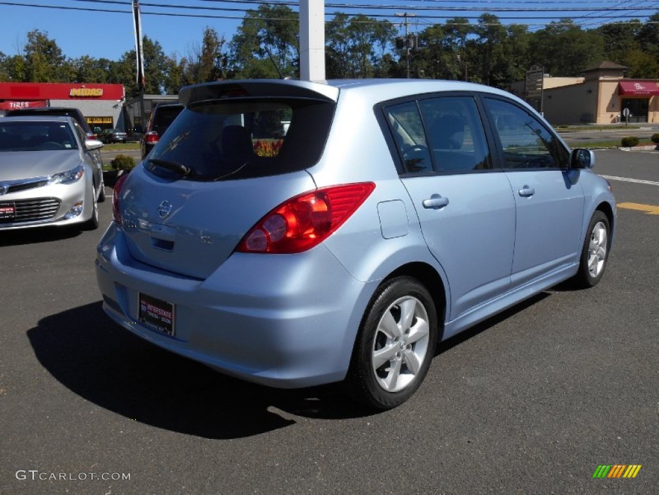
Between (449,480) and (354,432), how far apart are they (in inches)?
22.9

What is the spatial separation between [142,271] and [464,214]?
185 centimetres

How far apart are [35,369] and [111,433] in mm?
1093

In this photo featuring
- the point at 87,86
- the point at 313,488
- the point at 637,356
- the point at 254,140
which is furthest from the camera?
the point at 87,86

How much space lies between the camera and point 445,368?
393 cm

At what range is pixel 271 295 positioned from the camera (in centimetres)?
279

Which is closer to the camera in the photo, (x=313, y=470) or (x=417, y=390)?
(x=313, y=470)

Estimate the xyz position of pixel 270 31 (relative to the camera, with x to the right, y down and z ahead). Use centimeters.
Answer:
(-726, -2655, 7712)

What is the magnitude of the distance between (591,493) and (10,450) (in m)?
2.66

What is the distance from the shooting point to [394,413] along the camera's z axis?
3.36 metres

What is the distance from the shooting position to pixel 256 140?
3.33 m

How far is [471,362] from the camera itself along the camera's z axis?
13.2 feet

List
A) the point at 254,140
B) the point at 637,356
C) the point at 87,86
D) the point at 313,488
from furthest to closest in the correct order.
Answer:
the point at 87,86
the point at 637,356
the point at 254,140
the point at 313,488

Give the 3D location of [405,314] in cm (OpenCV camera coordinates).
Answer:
(40, 35, 333)

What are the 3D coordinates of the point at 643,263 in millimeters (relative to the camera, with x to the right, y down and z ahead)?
(3215, 168, 6395)

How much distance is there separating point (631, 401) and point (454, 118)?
6.34 ft

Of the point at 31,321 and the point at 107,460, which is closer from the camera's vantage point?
the point at 107,460

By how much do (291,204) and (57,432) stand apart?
1667mm

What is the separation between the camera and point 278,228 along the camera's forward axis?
286cm

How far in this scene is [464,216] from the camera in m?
3.66

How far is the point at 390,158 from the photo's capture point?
331 cm

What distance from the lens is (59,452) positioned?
2967 millimetres

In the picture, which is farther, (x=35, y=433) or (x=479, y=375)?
(x=479, y=375)
